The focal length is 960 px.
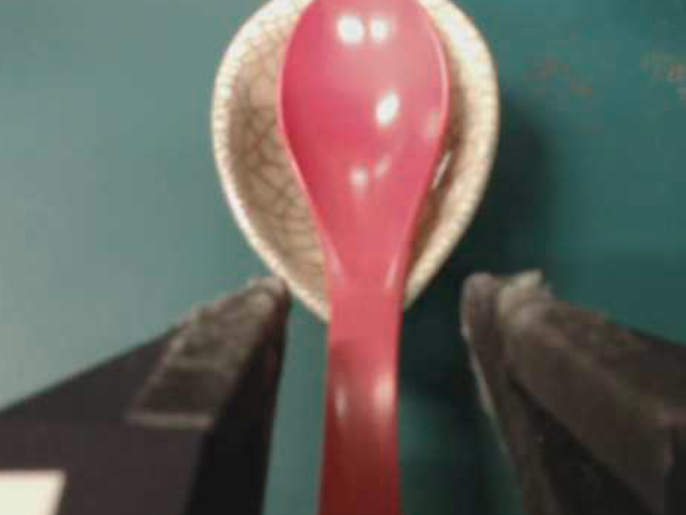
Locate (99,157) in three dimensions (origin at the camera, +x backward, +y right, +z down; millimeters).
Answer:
(-235, -60, -25)

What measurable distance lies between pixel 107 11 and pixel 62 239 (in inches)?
2.84

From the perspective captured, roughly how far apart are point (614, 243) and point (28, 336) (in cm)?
13.1

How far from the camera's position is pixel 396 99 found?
209 mm

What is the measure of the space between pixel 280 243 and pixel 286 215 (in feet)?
0.042

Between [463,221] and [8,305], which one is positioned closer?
[463,221]

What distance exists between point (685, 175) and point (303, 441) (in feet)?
0.347

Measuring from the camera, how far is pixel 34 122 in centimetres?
24.2

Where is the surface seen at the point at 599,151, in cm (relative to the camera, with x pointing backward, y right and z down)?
(-22.6, 6.0, -2.5)

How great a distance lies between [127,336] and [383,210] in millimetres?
63

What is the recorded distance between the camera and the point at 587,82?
23.7 cm

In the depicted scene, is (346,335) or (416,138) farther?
(416,138)

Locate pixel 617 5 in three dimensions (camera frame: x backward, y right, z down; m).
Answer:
(-0.248, 0.070, -0.064)

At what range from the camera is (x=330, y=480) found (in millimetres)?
156

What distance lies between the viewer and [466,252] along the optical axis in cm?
21.5

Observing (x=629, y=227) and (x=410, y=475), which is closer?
(x=410, y=475)

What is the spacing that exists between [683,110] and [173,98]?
0.124 m

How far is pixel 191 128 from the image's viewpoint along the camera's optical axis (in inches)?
9.37

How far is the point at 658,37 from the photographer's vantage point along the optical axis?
242mm

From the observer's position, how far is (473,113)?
0.206m

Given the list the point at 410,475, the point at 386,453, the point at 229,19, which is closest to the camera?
the point at 386,453

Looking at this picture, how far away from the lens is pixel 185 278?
0.216 m

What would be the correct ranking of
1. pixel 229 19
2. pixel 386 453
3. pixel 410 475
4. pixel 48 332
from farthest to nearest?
1. pixel 229 19
2. pixel 48 332
3. pixel 410 475
4. pixel 386 453
